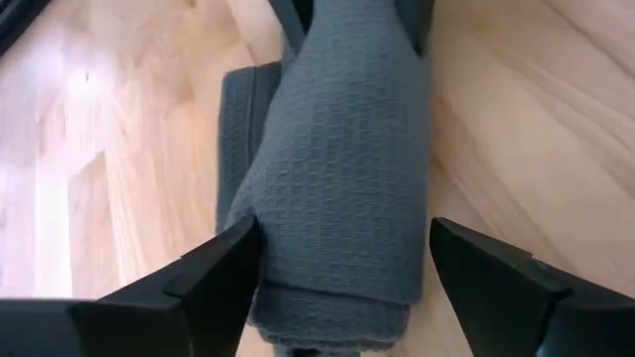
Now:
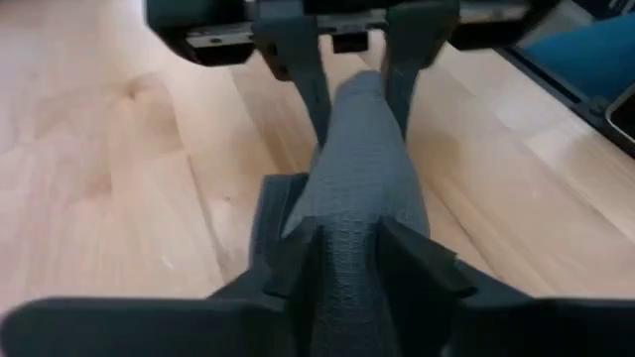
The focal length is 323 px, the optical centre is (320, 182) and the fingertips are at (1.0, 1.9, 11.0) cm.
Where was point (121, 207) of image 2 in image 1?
[203, 106]
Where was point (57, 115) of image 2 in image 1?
[146, 42]
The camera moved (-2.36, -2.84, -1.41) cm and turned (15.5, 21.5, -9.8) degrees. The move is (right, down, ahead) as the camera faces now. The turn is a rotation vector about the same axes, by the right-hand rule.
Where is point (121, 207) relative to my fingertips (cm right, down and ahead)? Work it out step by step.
Match in image 1: (203, 106)
Lens distortion: small
Corrected for the turn = (203, 106) rotated by (-15.5, -21.5, 9.8) degrees = (56, 154)
Parallax in x = 56 - 121 = -65 px
Pixels from centre = 56 - 320 = -264 px
Depth = (focal length × move right - pixels from centre × move ahead) / parallax = (323 × (-2.36) - (-264) × (-1.41)) / (-65) = (-762.28 - 372.24) / (-65) = -1134.52 / (-65) = 17.5 cm
Right of the camera = (x - centre x) × depth / focal length = (121 - 320) × 17.5 / 323 = -10.8 cm
Down from the camera = (y - centre y) × depth / focal length = (207 - 182) × 17.5 / 323 = 1.4 cm
From the fingertips = (right, down, depth) - fingertips = (-10.8, 1.4, 17.5) - (1.0, 1.9, 11.0) = (-11.8, -0.5, 6.5) cm
Between the fingers? no
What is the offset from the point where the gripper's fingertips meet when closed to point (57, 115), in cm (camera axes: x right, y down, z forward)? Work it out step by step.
Match in image 1: (146, 42)
Lens distortion: small
Corrected for the turn = (146, 42) rotated by (-15.5, -21.5, 9.8) degrees = (2, 67)
Parallax in x = 2 - 57 = -55 px
Pixels from centre = 2 - 320 = -318 px
Depth = (focal length × move right - pixels from centre × move ahead) / parallax = (323 × (-2.36) - (-318) × (-1.41)) / (-55) = (-762.28 - 448.38) / (-55) = -1210.66 / (-55) = 22.0 cm
Right of the camera ≈ -18.2 cm
Down from the camera ≈ -4.6 cm
From the fingertips = (right, down, depth) - fingertips = (-18.2, -4.6, 22.0) - (1.0, 1.9, 11.0) = (-19.2, -6.5, 11.0) cm
Between the fingers? no
